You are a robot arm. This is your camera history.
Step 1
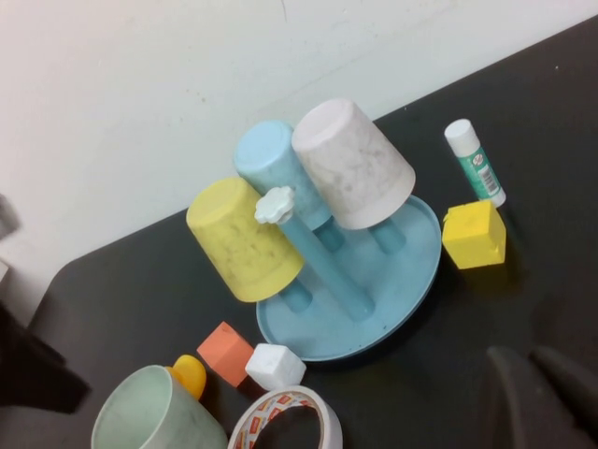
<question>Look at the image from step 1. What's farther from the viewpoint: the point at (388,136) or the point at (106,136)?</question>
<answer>the point at (106,136)</answer>
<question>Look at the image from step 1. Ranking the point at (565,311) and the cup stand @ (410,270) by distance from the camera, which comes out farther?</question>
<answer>the cup stand @ (410,270)</answer>
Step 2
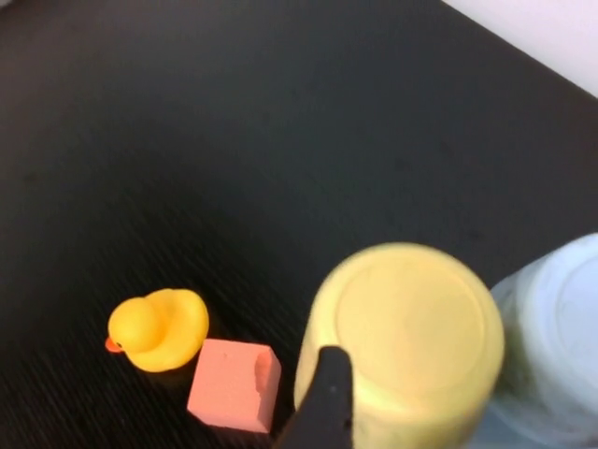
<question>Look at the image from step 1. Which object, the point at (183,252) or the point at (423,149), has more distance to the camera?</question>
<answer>the point at (183,252)</answer>
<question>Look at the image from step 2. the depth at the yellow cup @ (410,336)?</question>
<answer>~18.0 cm</answer>
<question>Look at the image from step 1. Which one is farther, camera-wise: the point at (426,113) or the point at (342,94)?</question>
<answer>the point at (342,94)</answer>
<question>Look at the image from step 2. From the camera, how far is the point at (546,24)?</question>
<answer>~40.1 cm</answer>
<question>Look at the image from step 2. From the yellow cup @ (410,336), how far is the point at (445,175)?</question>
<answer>~20.3 cm</answer>
